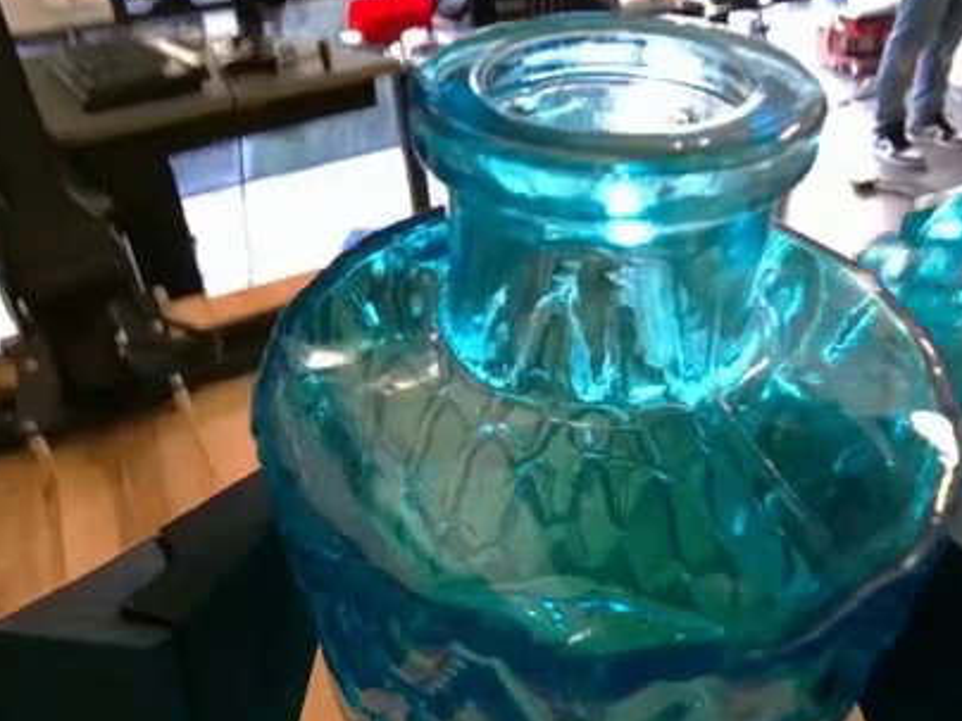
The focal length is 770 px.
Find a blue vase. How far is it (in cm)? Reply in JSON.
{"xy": [610, 429], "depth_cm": 6.7}
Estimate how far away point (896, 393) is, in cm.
7.2
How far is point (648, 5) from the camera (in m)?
2.539
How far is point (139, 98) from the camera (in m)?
0.956
